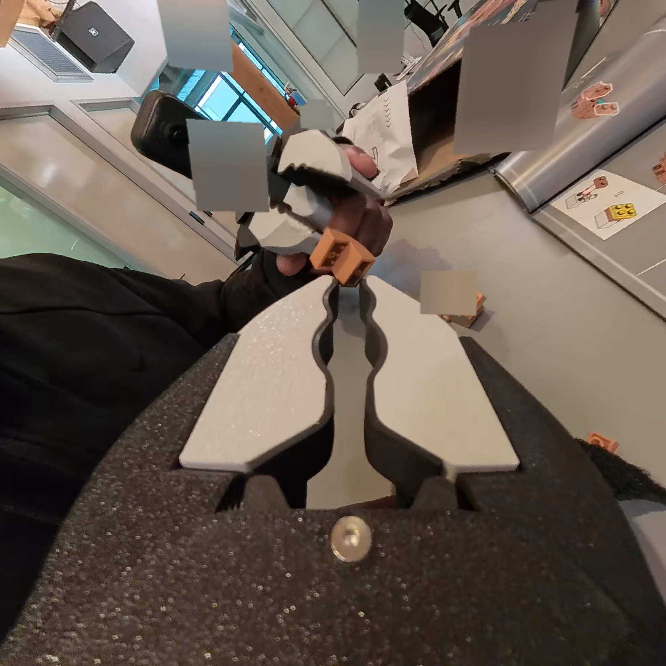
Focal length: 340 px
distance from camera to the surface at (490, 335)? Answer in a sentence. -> It's 7.5 in away.
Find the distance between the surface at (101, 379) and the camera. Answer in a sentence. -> I'd say 11.3 in.
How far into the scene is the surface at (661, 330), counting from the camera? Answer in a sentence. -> I'd say 5.1 in.
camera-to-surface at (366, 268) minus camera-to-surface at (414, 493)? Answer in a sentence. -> Depth difference is 2.2 in.
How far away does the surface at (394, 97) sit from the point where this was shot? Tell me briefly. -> Around 15.1 in.
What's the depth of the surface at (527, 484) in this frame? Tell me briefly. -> Estimated at 2.4 in.
